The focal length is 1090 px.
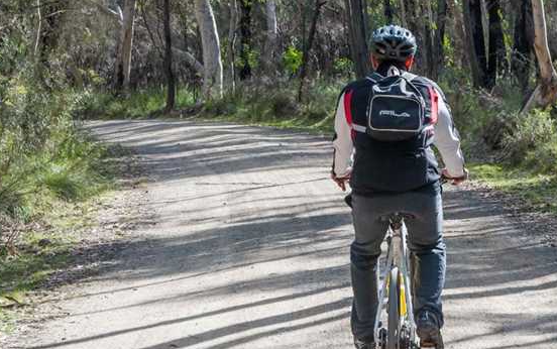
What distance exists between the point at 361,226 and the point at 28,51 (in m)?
12.9

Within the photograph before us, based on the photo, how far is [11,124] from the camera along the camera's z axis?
15.5 metres

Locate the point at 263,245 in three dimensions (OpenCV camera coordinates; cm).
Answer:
(-15, 74, 1143)

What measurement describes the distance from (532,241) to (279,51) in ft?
152

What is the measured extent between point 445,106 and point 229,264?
4.96 metres

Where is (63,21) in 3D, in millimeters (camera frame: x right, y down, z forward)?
(-8325, -5908, 42418)

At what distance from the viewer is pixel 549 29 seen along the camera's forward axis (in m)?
33.7

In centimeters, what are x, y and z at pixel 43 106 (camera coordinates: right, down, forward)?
(-362, -105, 1694)

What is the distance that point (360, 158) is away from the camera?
5803 millimetres

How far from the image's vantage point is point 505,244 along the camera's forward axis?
441 inches

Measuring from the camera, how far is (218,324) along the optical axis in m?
8.15

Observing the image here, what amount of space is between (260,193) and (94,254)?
4199 mm

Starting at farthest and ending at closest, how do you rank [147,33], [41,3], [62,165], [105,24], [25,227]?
[147,33]
[105,24]
[41,3]
[62,165]
[25,227]

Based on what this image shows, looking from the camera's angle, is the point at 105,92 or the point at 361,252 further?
the point at 105,92

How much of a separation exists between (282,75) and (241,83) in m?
2.62

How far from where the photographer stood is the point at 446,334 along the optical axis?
754 cm

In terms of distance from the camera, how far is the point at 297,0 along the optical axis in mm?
49424

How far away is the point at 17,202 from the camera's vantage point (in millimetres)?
12853

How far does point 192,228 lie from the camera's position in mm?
12905

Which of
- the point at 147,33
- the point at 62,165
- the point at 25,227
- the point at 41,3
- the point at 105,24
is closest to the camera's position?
the point at 25,227

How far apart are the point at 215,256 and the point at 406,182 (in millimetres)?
5516

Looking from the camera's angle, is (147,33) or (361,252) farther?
(147,33)

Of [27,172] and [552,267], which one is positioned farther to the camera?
[27,172]
